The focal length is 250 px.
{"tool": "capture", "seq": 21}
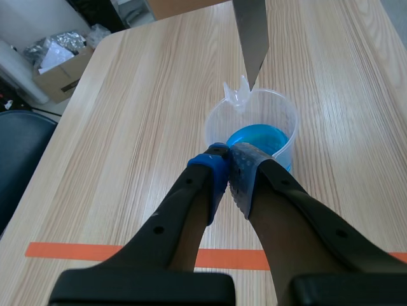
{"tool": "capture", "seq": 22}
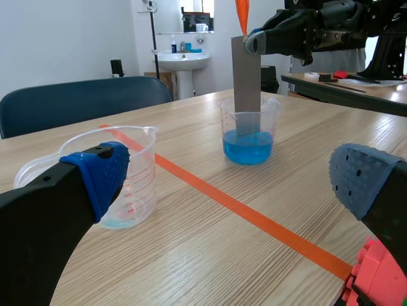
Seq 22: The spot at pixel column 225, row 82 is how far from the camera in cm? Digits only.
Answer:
256
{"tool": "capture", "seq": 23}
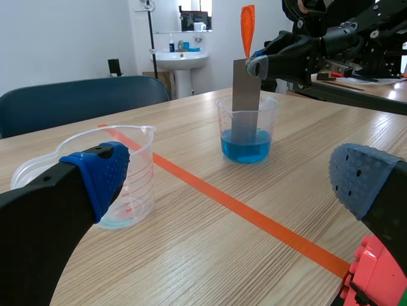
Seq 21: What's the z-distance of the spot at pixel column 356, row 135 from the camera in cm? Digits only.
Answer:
30
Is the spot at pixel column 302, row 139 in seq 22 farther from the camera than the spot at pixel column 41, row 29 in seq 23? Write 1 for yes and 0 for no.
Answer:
0
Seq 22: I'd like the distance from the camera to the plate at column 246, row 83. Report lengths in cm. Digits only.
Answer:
36
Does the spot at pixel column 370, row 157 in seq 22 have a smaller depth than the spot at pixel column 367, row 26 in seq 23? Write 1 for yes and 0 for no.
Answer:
1
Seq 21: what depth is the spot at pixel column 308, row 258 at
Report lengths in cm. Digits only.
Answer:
6
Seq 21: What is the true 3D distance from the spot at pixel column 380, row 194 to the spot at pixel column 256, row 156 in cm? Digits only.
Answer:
23
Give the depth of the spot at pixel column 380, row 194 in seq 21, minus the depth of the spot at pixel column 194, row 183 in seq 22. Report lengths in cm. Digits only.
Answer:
-8
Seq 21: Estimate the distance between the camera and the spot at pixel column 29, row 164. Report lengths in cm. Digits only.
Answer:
47
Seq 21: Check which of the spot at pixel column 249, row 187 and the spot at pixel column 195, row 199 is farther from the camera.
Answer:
spot at pixel column 249, row 187
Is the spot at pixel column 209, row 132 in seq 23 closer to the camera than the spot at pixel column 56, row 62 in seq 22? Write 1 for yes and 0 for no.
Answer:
1
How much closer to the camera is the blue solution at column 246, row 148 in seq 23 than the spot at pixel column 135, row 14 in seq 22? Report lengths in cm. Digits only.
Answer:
203
